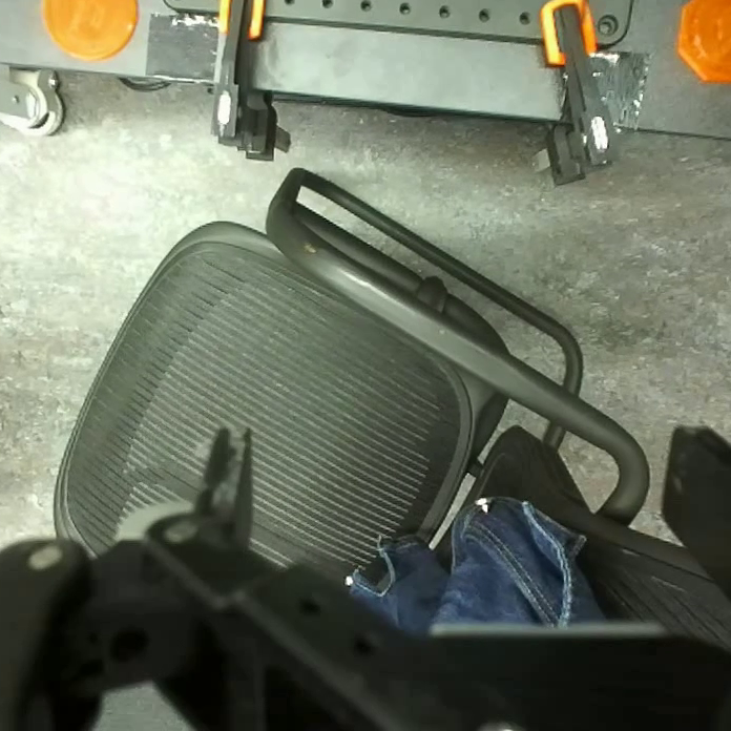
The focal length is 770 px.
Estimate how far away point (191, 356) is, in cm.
94.3
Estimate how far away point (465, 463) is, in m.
0.89
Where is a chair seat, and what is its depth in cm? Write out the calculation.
Position in the image: (245, 351)
Endpoints: (108, 355), (423, 529)
Apparent size = √((423 - 108)² + (529 - 355)²) = 360 px
Real size ≈ 44.4 cm
Distance = focal length · real size / apparent size = 770 · 44.4 / 360 = 95.0 cm
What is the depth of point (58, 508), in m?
1.00
